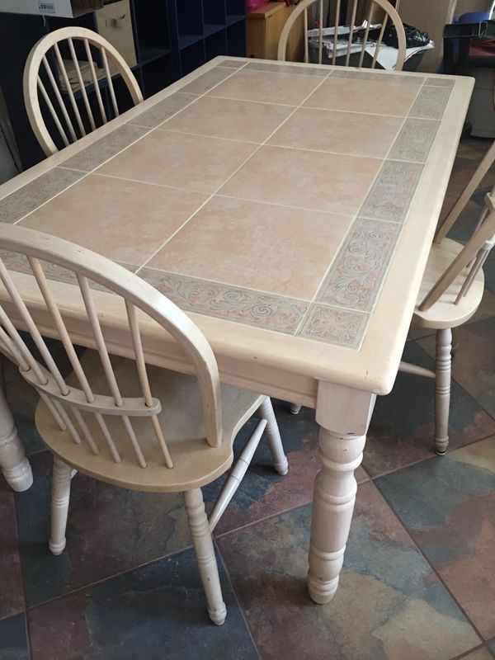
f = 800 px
depth of the chair back slat at 143,376: 1.5 meters
line length the chair seat at 172,426 to the turned wooden table leg at 336,482: 0.4 meters
